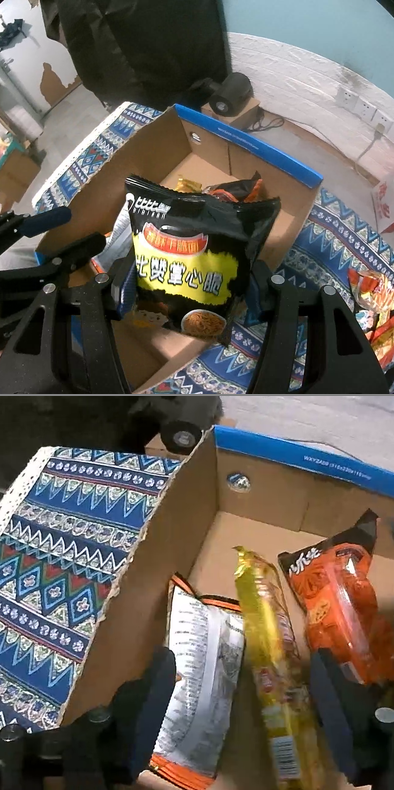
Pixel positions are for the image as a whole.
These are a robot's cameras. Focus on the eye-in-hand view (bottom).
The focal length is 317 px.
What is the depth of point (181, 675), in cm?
20.4
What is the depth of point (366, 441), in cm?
83.2
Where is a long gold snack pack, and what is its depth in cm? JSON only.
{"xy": [279, 678], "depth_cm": 22.7}
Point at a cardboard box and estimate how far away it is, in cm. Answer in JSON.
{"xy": [161, 555], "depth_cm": 22.4}
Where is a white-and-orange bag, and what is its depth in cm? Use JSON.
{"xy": [202, 663], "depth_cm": 21.3}
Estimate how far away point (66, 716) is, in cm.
13.6
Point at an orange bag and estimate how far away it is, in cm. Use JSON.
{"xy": [341, 617], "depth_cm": 22.2}
